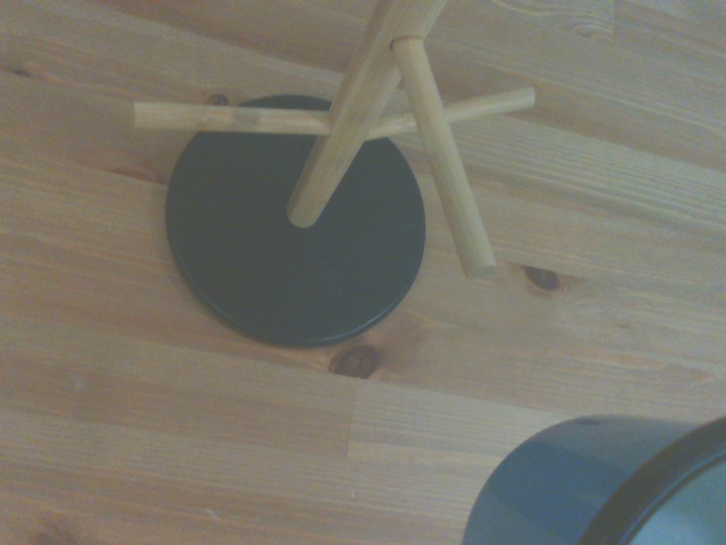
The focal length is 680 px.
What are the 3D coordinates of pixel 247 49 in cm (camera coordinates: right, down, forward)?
(-7.2, -14.8, 44.3)

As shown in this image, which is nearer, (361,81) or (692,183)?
(361,81)

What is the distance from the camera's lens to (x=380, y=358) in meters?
0.41

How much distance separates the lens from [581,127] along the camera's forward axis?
492 millimetres

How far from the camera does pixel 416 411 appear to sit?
0.41 meters

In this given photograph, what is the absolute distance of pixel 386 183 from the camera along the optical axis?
0.43 meters

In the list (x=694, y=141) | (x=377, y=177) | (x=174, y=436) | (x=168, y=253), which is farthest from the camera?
(x=694, y=141)

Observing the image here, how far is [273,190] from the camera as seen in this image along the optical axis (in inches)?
15.98

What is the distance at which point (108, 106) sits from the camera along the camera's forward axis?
0.41 meters

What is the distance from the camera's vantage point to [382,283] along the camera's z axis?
16.10 inches

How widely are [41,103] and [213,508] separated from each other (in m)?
0.25

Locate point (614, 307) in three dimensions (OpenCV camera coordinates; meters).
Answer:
(0.170, 0.018, 0.461)

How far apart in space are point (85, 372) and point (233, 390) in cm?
7.8

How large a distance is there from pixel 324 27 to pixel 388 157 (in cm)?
10.5

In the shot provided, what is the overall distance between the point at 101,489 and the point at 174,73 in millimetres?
247

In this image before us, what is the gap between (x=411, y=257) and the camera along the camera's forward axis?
0.42 metres

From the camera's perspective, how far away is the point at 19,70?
403 mm

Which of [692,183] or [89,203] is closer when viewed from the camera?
[89,203]

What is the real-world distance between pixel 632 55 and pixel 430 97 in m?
0.37

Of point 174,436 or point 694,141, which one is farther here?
point 694,141

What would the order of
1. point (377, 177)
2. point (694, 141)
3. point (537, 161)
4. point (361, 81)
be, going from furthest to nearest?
point (694, 141) → point (537, 161) → point (377, 177) → point (361, 81)

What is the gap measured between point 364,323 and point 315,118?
151mm

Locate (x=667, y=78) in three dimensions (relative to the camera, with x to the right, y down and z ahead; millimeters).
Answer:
(232, -152, 522)
